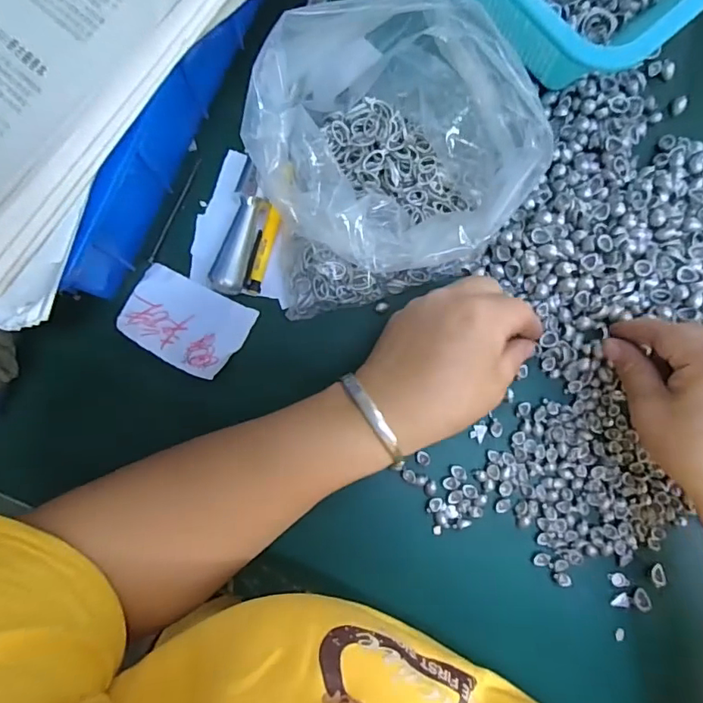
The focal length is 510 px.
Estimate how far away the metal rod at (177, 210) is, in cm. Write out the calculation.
Edges: (199, 159), (149, 264)
Physical size across the view ≈ 7.5 cm
Size in the image = √((199 − 149)² + (264 − 159)²) = 116 px
Distance from the camera = focal length × physical size ÷ size in the image = 510 × 7.5 ÷ 116 = 33.0 cm
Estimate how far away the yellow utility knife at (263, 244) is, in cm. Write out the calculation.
Edges: (276, 209), (249, 293)
Physical size across the view ≈ 5.8 cm
Size in the image = √((276 − 249)² + (293 − 209)²) = 88 px
Distance from the camera = focal length × physical size ÷ size in the image = 510 × 5.8 ÷ 88 = 33.6 cm
